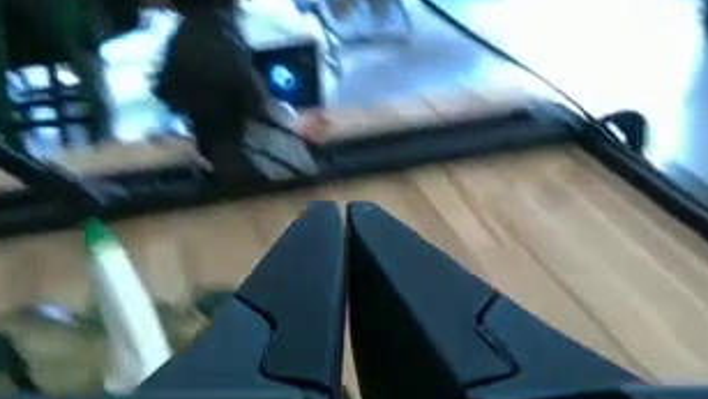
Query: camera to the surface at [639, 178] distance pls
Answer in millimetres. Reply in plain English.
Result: The surface at [639, 178] sits about 717 millimetres away.
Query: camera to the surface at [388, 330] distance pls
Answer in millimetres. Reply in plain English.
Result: The surface at [388, 330] sits about 84 millimetres away.
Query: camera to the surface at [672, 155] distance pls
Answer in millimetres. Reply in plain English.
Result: The surface at [672, 155] sits about 2551 millimetres away.
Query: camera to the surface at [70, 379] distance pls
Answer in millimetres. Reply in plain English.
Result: The surface at [70, 379] sits about 354 millimetres away.
